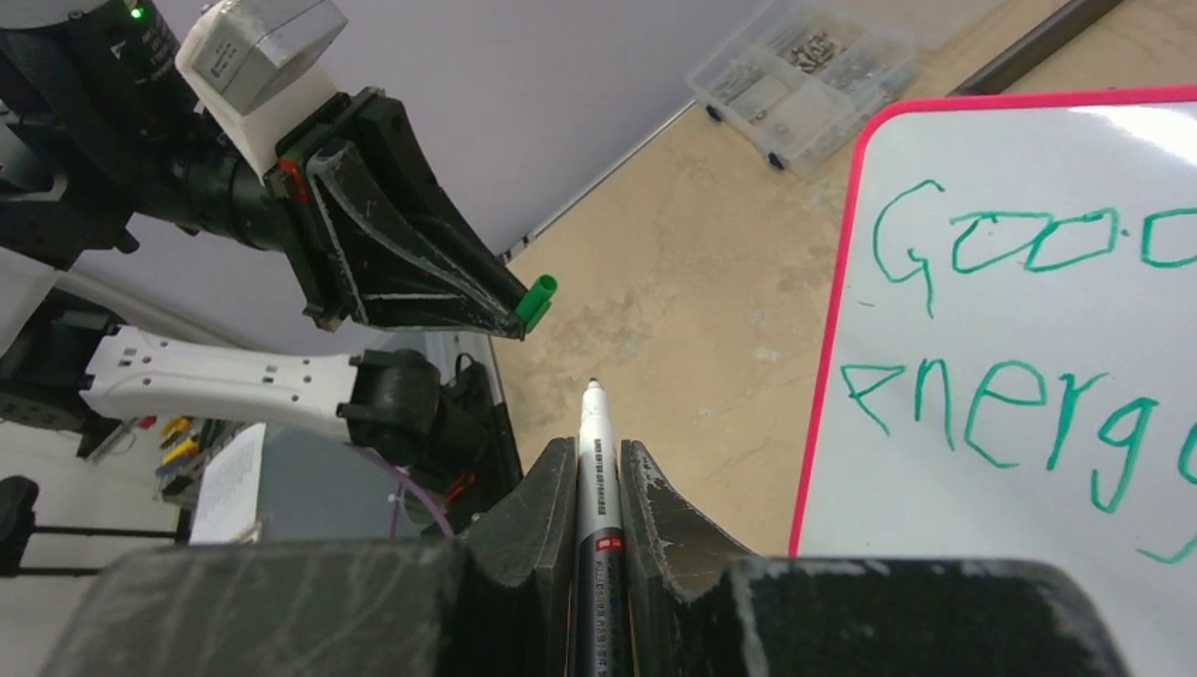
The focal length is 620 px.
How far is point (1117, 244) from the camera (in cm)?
23.9
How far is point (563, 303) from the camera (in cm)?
65.4
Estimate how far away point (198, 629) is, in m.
0.03
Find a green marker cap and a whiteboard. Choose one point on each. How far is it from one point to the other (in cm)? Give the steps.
Green marker cap: pixel (534, 303), depth ≈ 30.5 cm
Whiteboard: pixel (1015, 285), depth ≈ 26.6 cm
Difference across the image ≈ 21.6 cm
Depth difference = 30.5 - 26.6 = 3.9 cm
Straight-line distance = sqrt(difference across the image^2 + depth difference^2) = sqrt(21.6^2 + 3.9^2) = 21.9 cm
